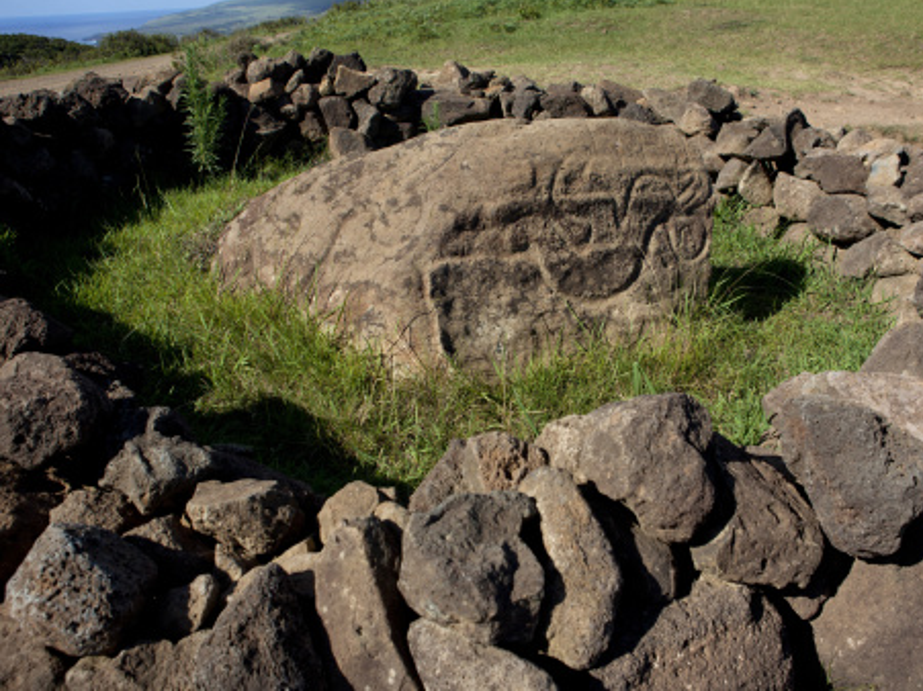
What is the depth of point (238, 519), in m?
2.309
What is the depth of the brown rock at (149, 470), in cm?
239.3
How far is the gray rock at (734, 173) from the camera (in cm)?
635.9
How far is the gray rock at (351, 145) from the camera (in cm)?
731.6
